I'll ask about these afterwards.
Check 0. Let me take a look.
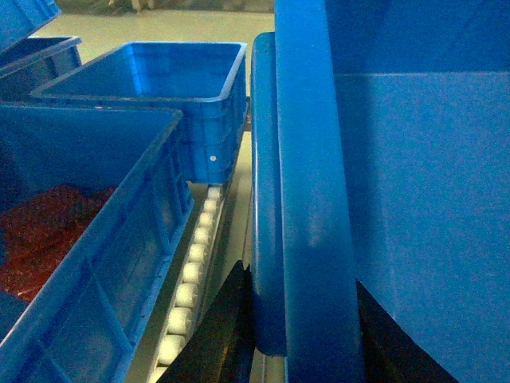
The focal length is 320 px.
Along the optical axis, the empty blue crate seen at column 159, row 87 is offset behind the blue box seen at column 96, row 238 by 606 mm.
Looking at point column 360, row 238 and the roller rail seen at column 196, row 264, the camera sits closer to point column 360, row 238.
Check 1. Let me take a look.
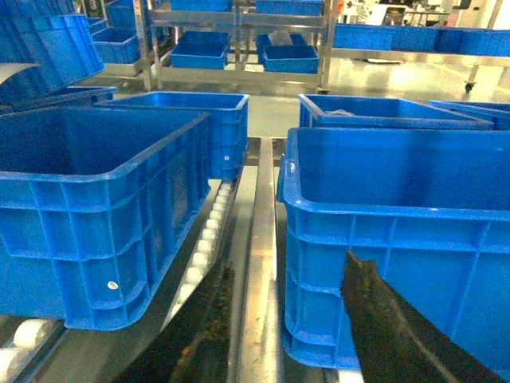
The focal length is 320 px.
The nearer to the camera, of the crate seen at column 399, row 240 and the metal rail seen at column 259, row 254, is the crate.
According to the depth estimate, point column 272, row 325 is 309 mm from the camera.
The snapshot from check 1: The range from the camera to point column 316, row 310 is 275 mm.
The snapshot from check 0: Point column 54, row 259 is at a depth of 396 mm.
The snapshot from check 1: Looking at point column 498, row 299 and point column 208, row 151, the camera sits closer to point column 498, row 299.
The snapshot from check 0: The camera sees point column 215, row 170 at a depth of 561 mm.
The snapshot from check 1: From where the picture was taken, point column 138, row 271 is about 333 mm away.
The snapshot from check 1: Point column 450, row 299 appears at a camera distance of 258 mm.
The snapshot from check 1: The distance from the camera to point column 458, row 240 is 235 mm.
